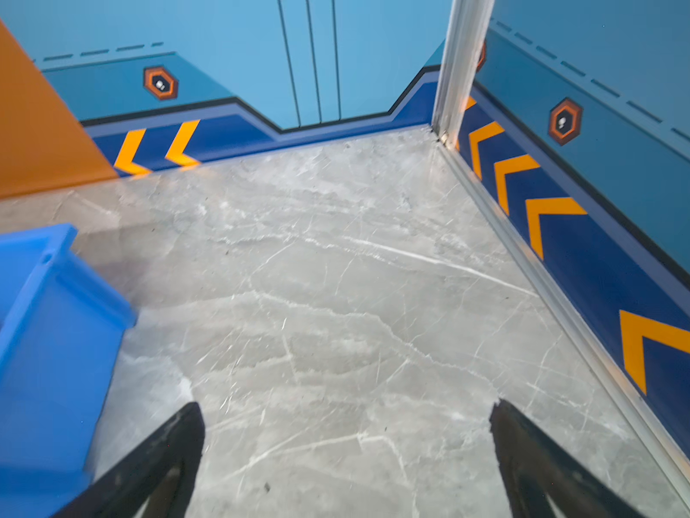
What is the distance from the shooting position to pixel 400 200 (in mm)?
411

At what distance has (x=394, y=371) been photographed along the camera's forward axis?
27.9 cm

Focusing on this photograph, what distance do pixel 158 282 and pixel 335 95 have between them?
37.4 cm

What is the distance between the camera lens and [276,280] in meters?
0.34

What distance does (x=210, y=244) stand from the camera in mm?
382

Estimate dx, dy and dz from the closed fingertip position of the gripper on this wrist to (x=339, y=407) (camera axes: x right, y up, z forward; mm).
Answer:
(-5, -77, 169)

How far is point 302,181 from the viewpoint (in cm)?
44.3

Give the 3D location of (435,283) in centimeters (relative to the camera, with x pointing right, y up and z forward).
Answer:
(10.4, -2.6, 33.1)

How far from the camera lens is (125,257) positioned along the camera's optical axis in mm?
376

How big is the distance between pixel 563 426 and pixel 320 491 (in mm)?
208

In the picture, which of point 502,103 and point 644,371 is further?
point 502,103

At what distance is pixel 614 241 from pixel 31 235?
54.6 centimetres

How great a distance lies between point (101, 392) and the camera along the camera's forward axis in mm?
274

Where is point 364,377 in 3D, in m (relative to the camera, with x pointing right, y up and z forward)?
(0.018, -0.104, 0.278)

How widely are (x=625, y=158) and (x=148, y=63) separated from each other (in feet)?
1.89

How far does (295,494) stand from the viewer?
232 mm

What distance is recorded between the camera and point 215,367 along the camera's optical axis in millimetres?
291

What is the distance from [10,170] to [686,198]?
2.776 feet

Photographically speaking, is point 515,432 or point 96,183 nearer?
point 515,432

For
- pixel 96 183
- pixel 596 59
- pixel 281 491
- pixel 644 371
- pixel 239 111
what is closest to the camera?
pixel 281 491

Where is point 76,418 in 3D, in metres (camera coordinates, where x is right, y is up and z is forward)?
(-0.221, -0.123, 0.244)

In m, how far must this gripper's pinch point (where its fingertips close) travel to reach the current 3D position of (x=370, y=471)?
0.18

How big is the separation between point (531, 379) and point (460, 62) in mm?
440

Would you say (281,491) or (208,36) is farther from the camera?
(208,36)

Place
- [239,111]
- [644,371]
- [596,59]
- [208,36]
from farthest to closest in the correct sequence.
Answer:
1. [239,111]
2. [208,36]
3. [644,371]
4. [596,59]

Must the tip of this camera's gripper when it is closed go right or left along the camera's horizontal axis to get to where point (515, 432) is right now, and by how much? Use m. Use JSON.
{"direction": "right", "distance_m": 0.048}

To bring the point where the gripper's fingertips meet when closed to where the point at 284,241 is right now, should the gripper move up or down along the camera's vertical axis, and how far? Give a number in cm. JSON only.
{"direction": "up", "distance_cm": 6.9}
